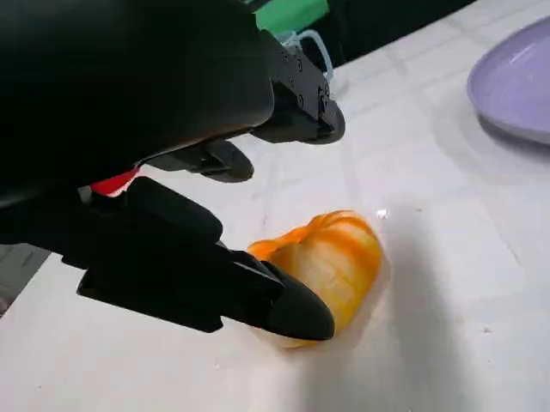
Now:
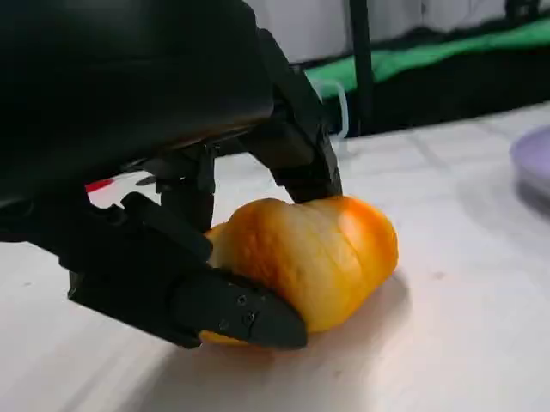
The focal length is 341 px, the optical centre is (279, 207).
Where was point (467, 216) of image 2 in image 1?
[439, 149]
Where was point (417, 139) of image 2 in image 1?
[395, 57]
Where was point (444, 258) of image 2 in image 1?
[423, 194]
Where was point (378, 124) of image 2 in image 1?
[358, 40]
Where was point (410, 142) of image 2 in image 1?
[389, 62]
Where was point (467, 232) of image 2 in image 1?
[438, 165]
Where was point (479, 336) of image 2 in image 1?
[444, 252]
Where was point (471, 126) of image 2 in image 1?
[445, 25]
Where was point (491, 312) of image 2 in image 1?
[452, 233]
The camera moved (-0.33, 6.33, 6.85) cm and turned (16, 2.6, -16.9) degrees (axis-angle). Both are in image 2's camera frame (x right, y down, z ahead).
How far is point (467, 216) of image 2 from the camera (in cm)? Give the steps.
In image 1: (439, 149)
Lens distortion: small
Without the rotation = (439, 149) rotated by (-16, -2.6, 16.9) degrees = (418, 290)
Disparity in y = 290 - 216 = 74 px
Pixels from centre = 290 - 207 = 83 px
Depth = (focal length * move down - pixels from centre * move ahead) / disparity = (341 * 6.33 - 83 * 6.85) / 74 = (2158.53 - 568.55) / 74 = 1589.98 / 74 = 21.5 cm
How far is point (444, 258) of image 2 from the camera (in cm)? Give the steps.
In image 1: (423, 194)
Lens distortion: small
Without the rotation = (423, 194) rotated by (-16, -2.6, 16.9) degrees = (395, 331)
Disparity in y = 331 - 258 = 73 px
Pixels from centre = 331 - 207 = 124 px
Depth = (focal length * move down - pixels from centre * move ahead) / disparity = (341 * 6.33 - 124 * 6.85) / 73 = (2158.53 - 849.4) / 73 = 1309.13 / 73 = 17.9 cm
